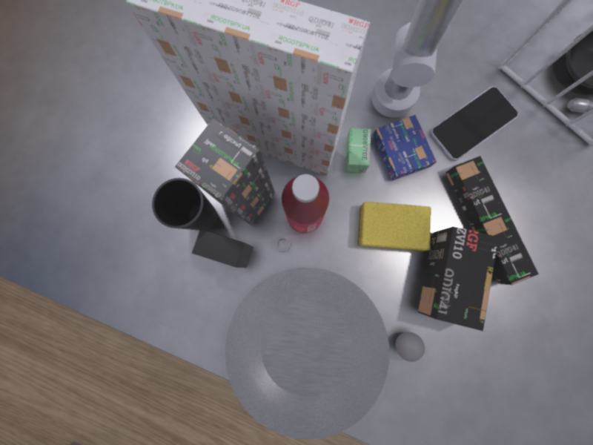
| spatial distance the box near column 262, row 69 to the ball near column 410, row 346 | 42.1 cm |
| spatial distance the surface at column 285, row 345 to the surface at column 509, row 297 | 37.0 cm |
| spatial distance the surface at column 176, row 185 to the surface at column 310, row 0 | 44.0 cm |
